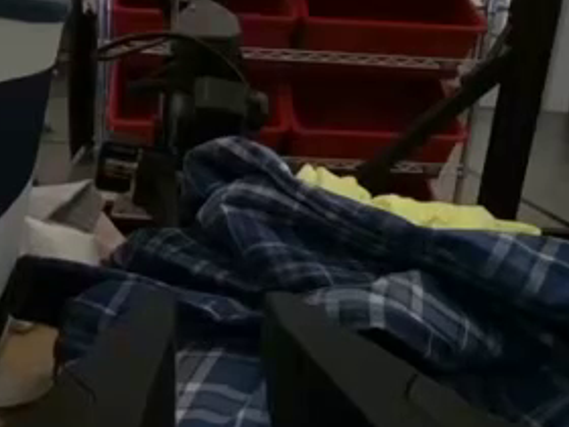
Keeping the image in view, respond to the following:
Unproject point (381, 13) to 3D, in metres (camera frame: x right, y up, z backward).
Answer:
(0.327, 0.706, -2.410)

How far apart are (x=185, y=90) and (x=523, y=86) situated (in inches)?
14.88

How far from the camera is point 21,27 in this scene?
0.748 ft

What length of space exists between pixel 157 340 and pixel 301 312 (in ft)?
0.080

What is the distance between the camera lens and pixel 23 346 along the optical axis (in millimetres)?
459

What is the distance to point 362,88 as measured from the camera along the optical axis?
2.443m

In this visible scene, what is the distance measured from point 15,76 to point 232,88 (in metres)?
0.331

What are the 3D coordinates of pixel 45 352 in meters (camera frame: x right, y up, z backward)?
(-0.173, -0.101, -0.455)

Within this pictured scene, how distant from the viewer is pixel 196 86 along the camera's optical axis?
56.6 centimetres

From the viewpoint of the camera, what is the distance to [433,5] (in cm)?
246.2

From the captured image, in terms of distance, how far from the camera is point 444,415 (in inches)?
2.72

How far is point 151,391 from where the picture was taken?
0.230 feet

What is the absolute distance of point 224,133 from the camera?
56.5 cm

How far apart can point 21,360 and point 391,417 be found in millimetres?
428

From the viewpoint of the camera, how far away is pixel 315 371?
0.273 ft

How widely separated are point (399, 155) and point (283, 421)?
2.285 feet

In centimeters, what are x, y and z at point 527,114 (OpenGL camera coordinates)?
(25.6, 10.6, -76.4)
